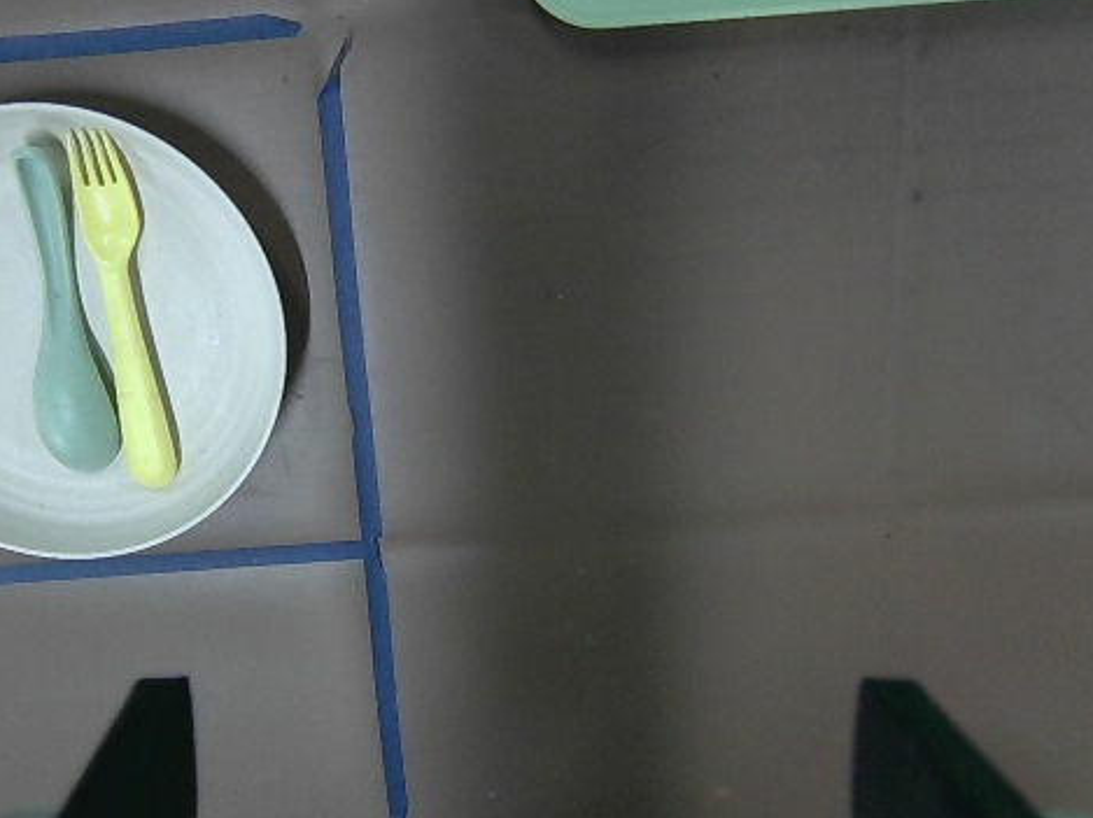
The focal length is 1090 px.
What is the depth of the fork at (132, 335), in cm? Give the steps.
Physical span ≈ 16.0 cm
Opposite edges: (92, 128), (161, 485)
Apparent span = √((161 - 92)² + (485 - 128)²) = 364 px
Distance from the camera = focal length × physical span / apparent span = 1090 × 16.0 / 364 = 47.9 cm
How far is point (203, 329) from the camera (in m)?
0.482
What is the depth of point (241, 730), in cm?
54.8
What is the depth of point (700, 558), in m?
0.514
